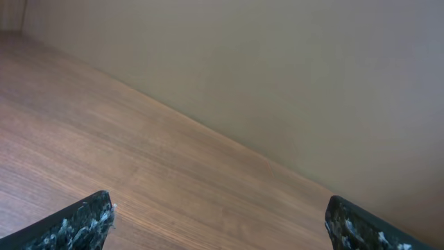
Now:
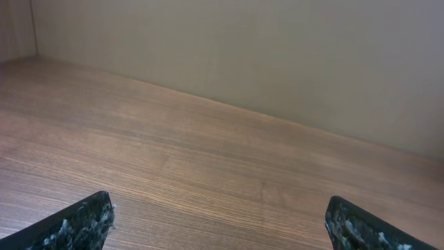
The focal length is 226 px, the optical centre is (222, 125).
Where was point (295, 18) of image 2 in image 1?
[283, 63]
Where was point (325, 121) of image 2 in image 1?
[292, 160]
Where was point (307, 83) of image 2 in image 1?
[282, 123]
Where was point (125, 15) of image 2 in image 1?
[125, 19]
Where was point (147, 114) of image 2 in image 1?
[124, 120]
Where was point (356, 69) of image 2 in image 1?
[327, 120]
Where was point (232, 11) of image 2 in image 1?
[228, 42]
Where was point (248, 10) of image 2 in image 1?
[243, 45]
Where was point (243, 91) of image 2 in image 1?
[223, 117]
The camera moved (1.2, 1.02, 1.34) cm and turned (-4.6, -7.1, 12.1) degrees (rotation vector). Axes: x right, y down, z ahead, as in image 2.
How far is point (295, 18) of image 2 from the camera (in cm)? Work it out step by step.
In image 1: (283, 63)
Lens distortion: small
Without the rotation = (283, 63) rotated by (4.6, 7.1, -12.1) degrees = (299, 25)
Disparity in y = 25 − 18 = 7 px, too small to triangulate
Estimated depth ≈ 52.4 cm
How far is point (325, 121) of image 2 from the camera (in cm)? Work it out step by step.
In image 1: (292, 160)
Lens distortion: small
Without the rotation = (292, 160) rotated by (4.6, 7.1, -12.1) degrees = (328, 124)
Disparity in x = 328 − 325 = 3 px, too small to triangulate
Estimated depth ≈ 63.7 cm
